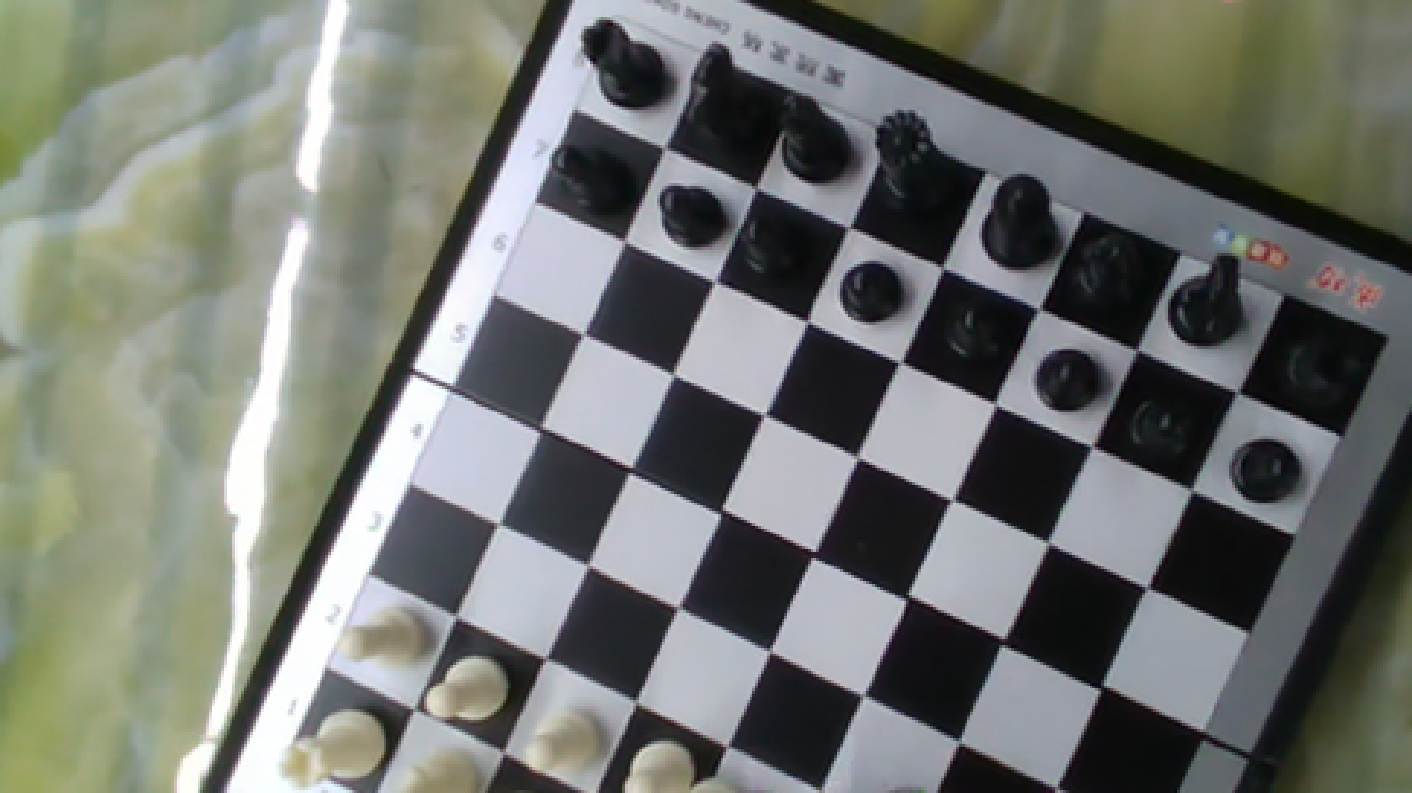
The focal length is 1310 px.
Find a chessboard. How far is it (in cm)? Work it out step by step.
Pixel: (910, 408)
Endpoints: (401, 351), (1285, 743)
Apparent size = sqrt((1285 - 401)^2 + (743 - 351)^2) = 967 px
Real size ≈ 20.8 cm
Distance = focal length * real size / apparent size = 1310 * 20.8 / 967 = 28.2 cm
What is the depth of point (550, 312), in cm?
28.8
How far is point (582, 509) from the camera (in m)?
0.286
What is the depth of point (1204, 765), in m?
0.271
